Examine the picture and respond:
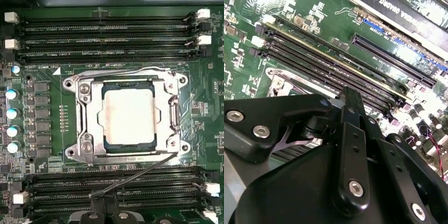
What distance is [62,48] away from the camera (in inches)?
7.51

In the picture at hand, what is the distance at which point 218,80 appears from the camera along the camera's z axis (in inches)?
8.42

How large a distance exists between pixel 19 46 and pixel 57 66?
0.033m

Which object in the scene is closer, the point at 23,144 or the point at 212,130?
the point at 23,144

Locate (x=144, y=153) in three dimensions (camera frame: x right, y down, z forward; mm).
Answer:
(26, 34, 200)

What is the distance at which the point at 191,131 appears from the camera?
0.693ft

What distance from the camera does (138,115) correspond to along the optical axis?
0.644 feet

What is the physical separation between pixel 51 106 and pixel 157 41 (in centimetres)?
10.3

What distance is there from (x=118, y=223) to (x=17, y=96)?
5.16 inches

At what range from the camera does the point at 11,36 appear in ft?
0.570

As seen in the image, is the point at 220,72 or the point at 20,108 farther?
the point at 220,72

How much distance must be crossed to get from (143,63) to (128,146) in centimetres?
6.9

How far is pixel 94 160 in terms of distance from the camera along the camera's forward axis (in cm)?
19.9

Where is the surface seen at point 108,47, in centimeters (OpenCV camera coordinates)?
(-0.3, -5.3, 19.6)

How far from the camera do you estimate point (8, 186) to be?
7.51 inches

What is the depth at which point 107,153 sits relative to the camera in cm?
19.6

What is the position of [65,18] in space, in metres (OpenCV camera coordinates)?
(-0.037, -0.076, 0.190)

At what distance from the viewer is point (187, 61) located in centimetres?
20.9

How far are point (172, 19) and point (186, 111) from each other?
3.06 inches

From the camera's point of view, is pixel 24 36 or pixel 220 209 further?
pixel 220 209

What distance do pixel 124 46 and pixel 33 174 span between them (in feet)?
0.418
